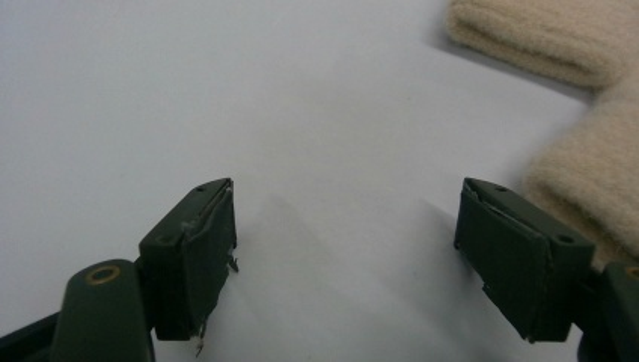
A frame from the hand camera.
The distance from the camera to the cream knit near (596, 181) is 10 cm.
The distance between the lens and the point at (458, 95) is 14 cm.
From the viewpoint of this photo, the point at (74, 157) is 13 cm away.
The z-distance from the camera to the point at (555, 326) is 6 cm.
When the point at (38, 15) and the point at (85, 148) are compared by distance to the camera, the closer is the point at (85, 148).
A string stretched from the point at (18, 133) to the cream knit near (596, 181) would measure 21 cm.
